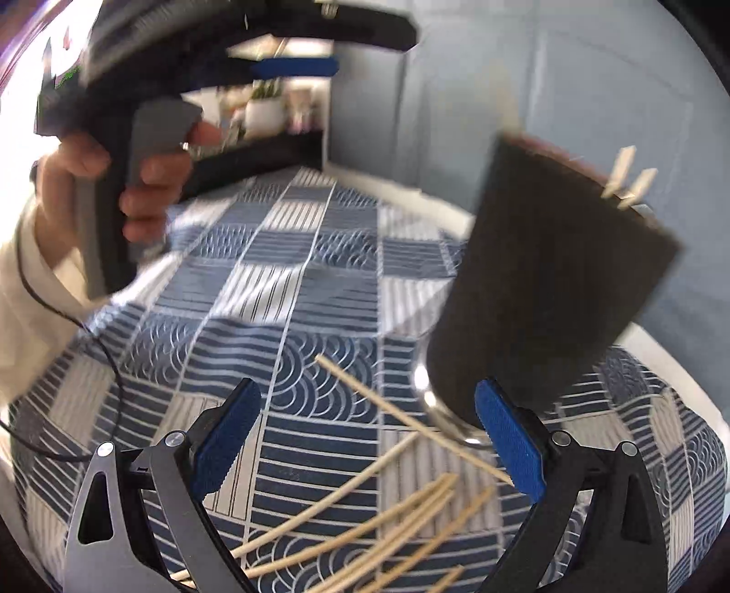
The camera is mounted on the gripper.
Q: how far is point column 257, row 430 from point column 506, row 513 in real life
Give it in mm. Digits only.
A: 169
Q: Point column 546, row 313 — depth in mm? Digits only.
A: 94
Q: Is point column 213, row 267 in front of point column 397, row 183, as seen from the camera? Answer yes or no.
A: Yes.
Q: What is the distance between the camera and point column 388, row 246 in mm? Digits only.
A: 312
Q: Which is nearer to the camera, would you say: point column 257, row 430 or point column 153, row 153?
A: point column 153, row 153
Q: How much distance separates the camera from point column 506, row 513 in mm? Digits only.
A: 122
